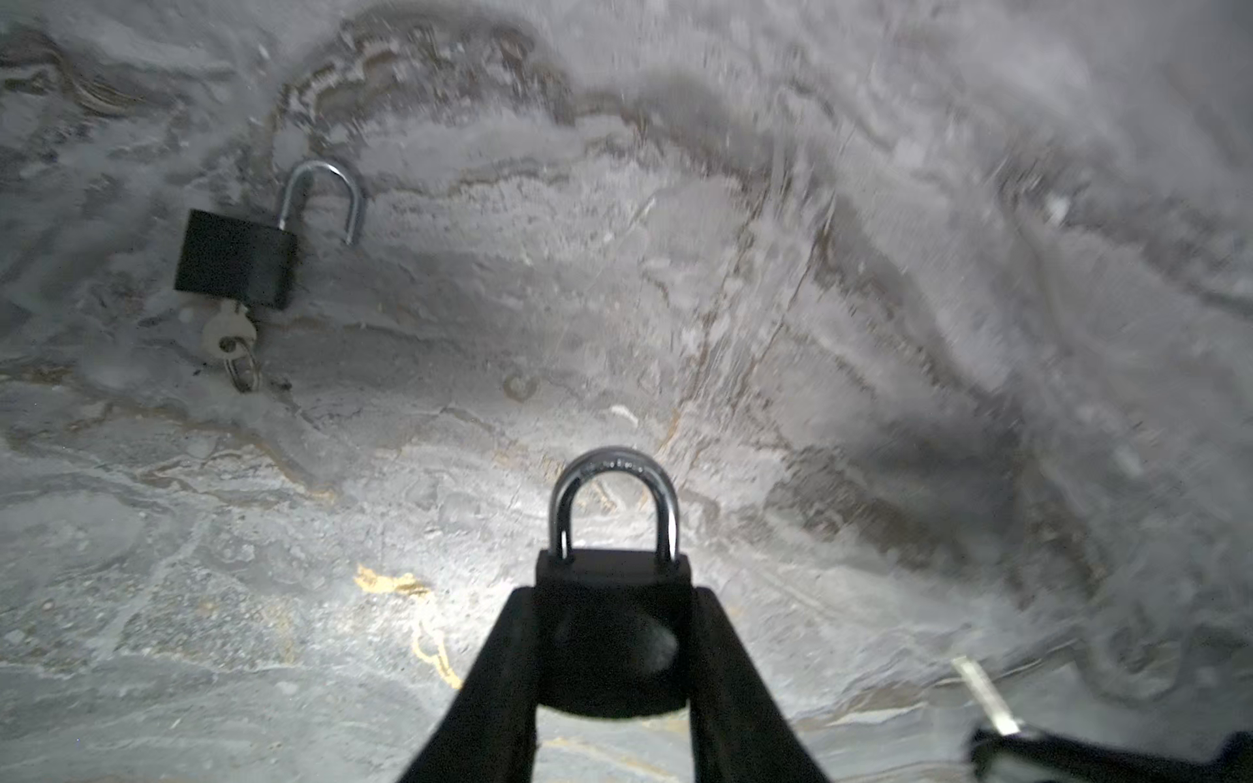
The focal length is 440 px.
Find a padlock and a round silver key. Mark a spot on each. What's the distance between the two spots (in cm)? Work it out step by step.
Padlock: at (611, 596), depth: about 8.1 cm
Round silver key: at (228, 330), depth: about 16.2 cm
Difference across the image: about 15.2 cm
Depth difference = 16.2 - 8.1 = 8.1 cm
Distance = sqrt(difference across the image^2 + depth difference^2) = sqrt(15.2^2 + 8.1^2) = 17.2 cm
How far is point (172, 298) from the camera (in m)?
0.16
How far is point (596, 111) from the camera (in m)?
0.21
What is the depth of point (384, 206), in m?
0.18
